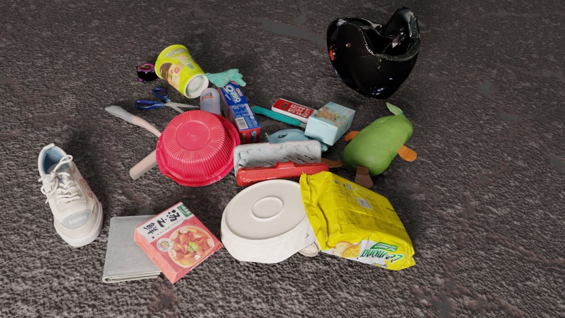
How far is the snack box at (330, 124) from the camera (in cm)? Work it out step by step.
Opposite edges: (309, 116), (347, 129)
True span ~ 10.1 cm
Apparent span = sqrt((347 - 309)**2 + (129 - 116)**2) = 40 px
Focal length ~ 410 px
Distance = focal length * true span / apparent span = 410 * 10.1 / 40 = 103.5 cm
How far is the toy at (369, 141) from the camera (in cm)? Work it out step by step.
Opposite edges: (329, 167), (402, 110)
True span ~ 21.7 cm
Apparent span = sqrt((402 - 329)**2 + (167 - 110)**2) = 93 px
Distance = focal length * true span / apparent span = 410 * 21.7 / 93 = 95.7 cm
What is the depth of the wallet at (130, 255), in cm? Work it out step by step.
Opposite edges: (132, 215), (132, 280)
True span ~ 11.9 cm
Apparent span = 280 - 215 = 65 px
Distance = focal length * true span / apparent span = 410 * 11.9 / 65 = 75.1 cm
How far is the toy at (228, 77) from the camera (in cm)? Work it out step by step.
Opposite edges: (207, 77), (242, 76)
True span ~ 9.3 cm
Apparent span = sqrt((242 - 207)**2 + (77 - 76)**2) = 35 px
Distance = focal length * true span / apparent span = 410 * 9.3 / 35 = 108.9 cm
